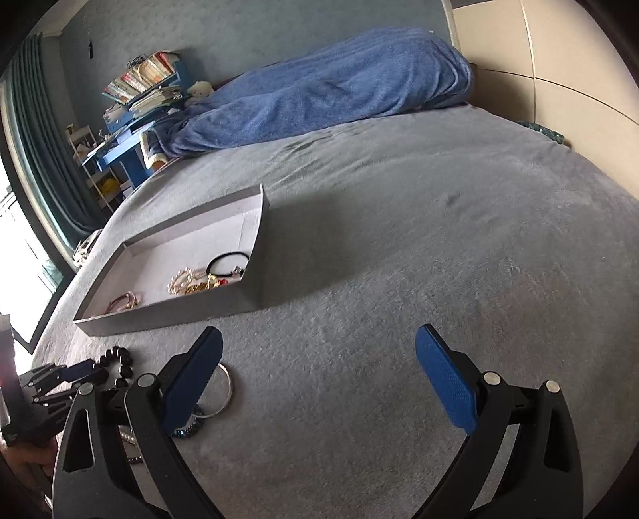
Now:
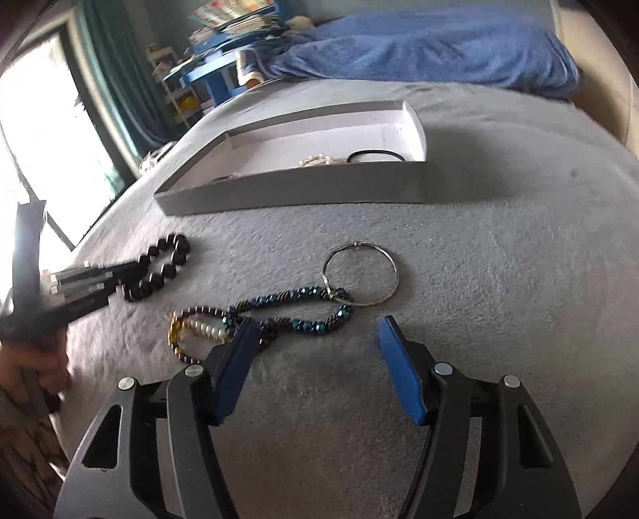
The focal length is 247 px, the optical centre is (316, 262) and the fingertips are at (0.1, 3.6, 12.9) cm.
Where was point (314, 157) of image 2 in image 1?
[181, 272]
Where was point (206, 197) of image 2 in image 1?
[110, 323]
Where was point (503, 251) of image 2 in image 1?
[330, 346]
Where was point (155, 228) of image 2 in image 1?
[83, 346]
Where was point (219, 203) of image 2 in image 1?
[119, 327]
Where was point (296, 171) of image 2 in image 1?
[159, 304]
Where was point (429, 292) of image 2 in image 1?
[256, 400]
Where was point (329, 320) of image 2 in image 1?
[187, 428]
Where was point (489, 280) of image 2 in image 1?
[310, 381]
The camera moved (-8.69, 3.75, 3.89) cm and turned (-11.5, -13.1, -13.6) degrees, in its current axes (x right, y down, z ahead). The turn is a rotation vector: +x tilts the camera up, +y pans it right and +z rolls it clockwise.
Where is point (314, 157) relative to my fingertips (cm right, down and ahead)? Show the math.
Match in image 1: (181, 272)
Lens distortion: too large to triangulate
Depth by eye ≈ 24.8 cm
Right of the camera ≈ -0.2 cm
Down from the camera ≈ -11.2 cm
Offset = (right, down, depth) - fingertips = (-0.2, -11.2, 24.8) - (0.1, 3.6, 12.9) = (-0.3, -14.8, 11.9) cm
Between the fingers? no
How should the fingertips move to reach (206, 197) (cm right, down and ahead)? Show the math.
Match in image 1: (110, 323)
Lens distortion: too large to triangulate
Depth by eye ≈ 22.2 cm
Right of the camera ≈ -10.9 cm
Down from the camera ≈ -6.4 cm
Offset = (right, down, depth) - fingertips = (-10.9, -6.4, 22.2) - (0.1, 3.6, 12.9) = (-11.0, -10.0, 9.3) cm
Between the fingers? no
